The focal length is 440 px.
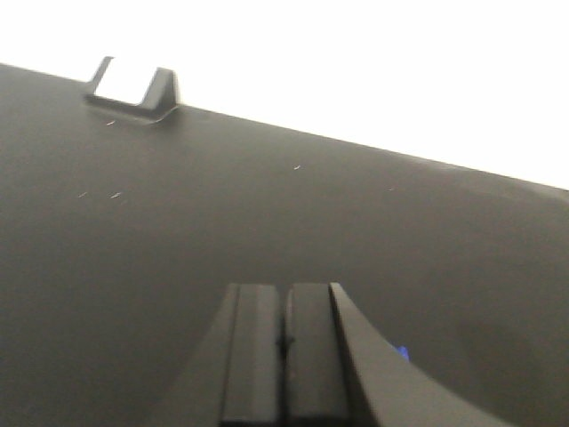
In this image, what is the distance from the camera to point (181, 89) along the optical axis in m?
0.856

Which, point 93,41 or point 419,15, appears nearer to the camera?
point 419,15

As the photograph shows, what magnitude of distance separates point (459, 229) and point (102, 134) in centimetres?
59.8

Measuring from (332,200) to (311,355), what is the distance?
586 millimetres

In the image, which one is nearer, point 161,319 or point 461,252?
point 161,319

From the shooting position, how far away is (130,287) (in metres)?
0.501

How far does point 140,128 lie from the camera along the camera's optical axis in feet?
2.575

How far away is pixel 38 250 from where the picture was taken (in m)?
0.534

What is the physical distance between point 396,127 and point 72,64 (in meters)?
0.652

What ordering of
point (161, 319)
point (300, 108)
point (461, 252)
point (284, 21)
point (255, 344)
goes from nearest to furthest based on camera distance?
point (255, 344) → point (161, 319) → point (461, 252) → point (284, 21) → point (300, 108)

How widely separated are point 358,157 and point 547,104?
11.89 inches

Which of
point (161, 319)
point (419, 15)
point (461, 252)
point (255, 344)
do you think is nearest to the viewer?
point (255, 344)

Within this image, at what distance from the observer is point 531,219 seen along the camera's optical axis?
26.99 inches

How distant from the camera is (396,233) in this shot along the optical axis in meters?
0.624

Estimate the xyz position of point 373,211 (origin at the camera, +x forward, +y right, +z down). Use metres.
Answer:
(0.660, 0.136, 0.019)

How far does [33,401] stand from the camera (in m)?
0.391

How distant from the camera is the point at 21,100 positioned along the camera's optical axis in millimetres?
825

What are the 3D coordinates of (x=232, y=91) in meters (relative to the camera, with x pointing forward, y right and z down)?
(0.828, -0.096, -0.203)

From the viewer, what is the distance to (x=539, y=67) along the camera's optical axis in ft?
2.189

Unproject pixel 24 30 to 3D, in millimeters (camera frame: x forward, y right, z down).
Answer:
(874, -511, -333)

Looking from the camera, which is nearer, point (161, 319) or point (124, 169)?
point (161, 319)

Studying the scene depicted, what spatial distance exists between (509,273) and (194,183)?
1.510 ft

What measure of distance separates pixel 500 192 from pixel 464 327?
322 mm
